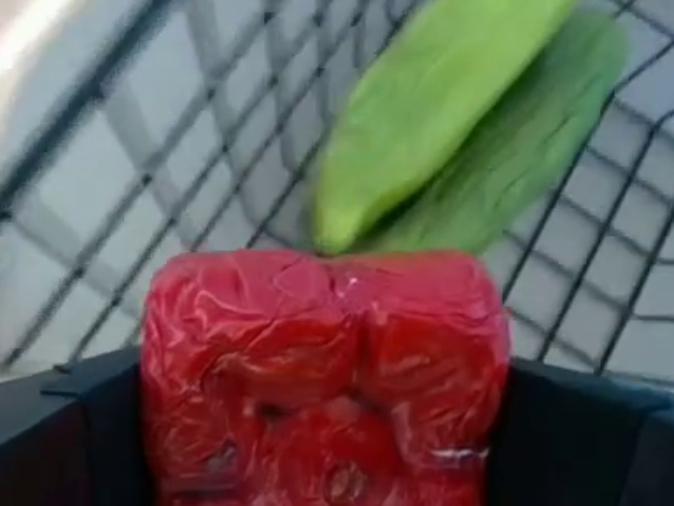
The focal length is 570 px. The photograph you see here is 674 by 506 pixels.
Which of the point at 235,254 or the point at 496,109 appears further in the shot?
the point at 496,109

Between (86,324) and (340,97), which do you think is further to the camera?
(340,97)

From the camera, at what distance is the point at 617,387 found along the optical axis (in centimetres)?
7.7

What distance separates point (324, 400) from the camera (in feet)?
0.27

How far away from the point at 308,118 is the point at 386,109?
0.06 meters

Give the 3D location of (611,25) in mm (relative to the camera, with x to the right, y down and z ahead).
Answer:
(102, -86, 230)

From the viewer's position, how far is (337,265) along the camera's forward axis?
8.8 centimetres

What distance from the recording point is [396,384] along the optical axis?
8.3cm

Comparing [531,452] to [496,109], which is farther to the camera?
[496,109]

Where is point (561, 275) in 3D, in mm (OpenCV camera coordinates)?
(96, 10, 259)

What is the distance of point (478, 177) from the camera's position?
0.21 metres

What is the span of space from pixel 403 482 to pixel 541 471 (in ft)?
0.06

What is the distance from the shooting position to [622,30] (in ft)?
0.76

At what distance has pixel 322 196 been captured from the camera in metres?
0.20

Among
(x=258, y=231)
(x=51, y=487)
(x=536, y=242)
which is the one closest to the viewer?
(x=51, y=487)

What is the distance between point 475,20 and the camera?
0.19 meters

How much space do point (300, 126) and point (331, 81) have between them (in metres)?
0.03

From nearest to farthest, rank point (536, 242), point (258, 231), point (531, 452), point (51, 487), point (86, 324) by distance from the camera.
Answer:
point (51, 487), point (531, 452), point (86, 324), point (258, 231), point (536, 242)

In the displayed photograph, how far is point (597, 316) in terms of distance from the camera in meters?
0.26

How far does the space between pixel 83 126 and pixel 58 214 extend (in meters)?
0.04

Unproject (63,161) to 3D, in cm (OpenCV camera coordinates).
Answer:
(-11.0, -3.7, 21.8)

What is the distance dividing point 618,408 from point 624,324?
0.21 meters

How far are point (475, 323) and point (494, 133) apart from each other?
0.15 meters
